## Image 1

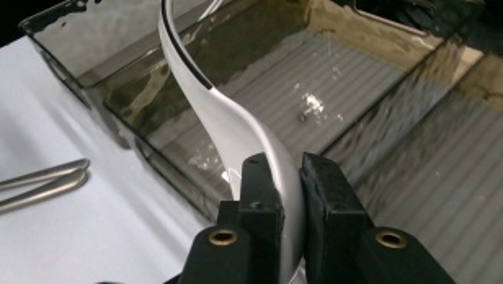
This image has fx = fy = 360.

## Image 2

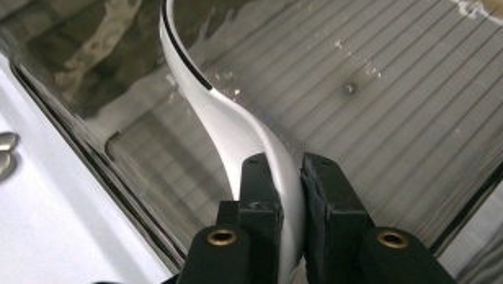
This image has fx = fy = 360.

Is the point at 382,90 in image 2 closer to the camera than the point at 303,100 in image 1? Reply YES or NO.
YES
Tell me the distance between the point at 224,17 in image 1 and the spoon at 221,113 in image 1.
0.232 m
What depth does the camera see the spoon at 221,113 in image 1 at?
0.113 m
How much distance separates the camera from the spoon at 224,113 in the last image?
0.106 m
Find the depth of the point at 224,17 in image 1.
0.321 m
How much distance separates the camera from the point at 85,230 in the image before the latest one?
0.275 m
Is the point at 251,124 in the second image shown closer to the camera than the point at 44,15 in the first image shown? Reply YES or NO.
YES
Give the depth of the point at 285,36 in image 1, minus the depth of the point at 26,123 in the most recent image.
0.155 m
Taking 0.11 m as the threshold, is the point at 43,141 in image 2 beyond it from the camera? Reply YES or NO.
YES
